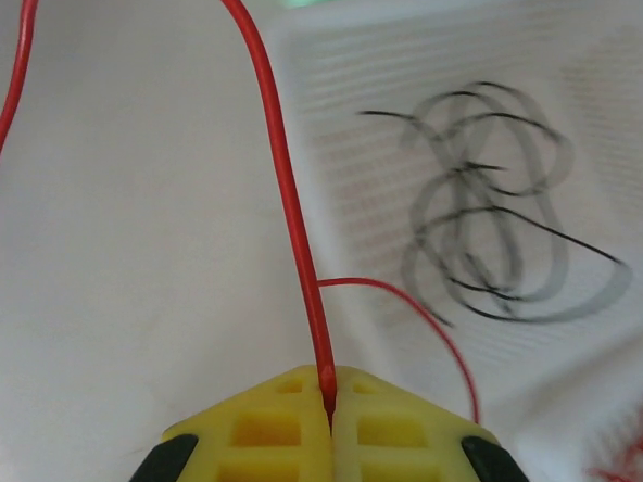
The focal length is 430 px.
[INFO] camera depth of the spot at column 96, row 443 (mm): 280
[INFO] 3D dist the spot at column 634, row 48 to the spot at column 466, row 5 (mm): 171
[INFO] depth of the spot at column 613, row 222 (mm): 407
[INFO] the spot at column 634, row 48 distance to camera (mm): 362
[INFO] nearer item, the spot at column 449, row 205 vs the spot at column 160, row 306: spot at column 160, row 306
